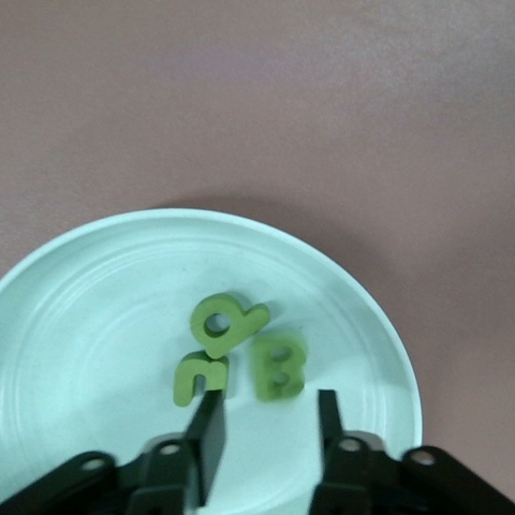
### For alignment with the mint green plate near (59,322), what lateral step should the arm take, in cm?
9.4 centimeters to the left

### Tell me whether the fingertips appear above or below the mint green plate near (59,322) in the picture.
below

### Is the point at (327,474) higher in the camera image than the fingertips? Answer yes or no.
no

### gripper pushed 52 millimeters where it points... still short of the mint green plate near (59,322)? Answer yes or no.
no

